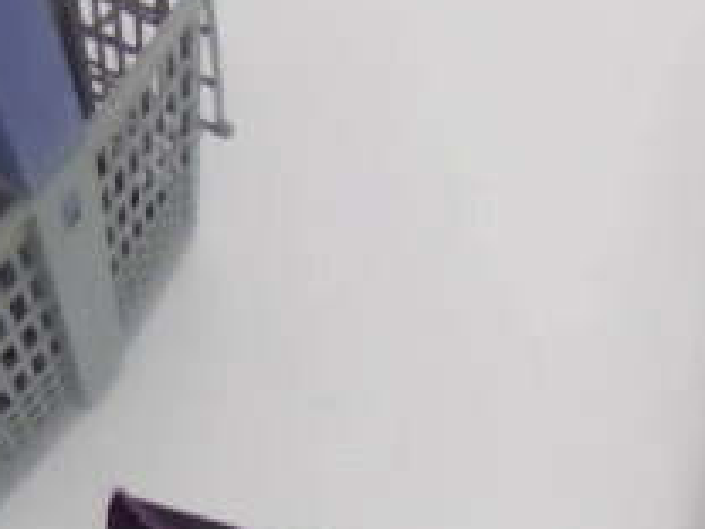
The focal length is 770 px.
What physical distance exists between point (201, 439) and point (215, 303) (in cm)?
5.0

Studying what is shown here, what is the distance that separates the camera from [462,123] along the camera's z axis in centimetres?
33.2

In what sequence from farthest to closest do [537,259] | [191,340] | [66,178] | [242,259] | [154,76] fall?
[537,259] > [242,259] > [191,340] > [154,76] > [66,178]

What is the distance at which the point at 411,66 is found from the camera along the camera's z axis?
0.346 metres

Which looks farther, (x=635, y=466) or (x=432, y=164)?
(x=432, y=164)

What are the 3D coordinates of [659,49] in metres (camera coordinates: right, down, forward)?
(0.180, -0.114, 0.395)

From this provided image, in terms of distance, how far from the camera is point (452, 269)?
29.1cm

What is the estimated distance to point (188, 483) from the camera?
229 mm

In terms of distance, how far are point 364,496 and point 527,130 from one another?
17.9 centimetres

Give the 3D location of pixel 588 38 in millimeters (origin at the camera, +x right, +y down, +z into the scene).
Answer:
(132, -114, 384)

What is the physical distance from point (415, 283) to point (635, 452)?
105mm

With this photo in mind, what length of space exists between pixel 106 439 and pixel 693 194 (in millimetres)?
281

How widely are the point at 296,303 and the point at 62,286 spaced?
4.61 inches

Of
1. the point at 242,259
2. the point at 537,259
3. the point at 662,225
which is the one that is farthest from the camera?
the point at 662,225

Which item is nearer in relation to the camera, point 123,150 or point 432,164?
point 123,150

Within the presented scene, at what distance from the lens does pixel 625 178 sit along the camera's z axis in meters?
0.336

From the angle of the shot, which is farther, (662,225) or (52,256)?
(662,225)

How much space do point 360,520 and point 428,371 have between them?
5.8 cm

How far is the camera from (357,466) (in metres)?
0.244

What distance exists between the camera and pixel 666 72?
38.4cm

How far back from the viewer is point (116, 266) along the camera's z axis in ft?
0.676

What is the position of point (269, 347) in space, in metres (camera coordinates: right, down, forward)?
(-0.028, 0.028, 0.260)

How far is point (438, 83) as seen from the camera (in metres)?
0.343
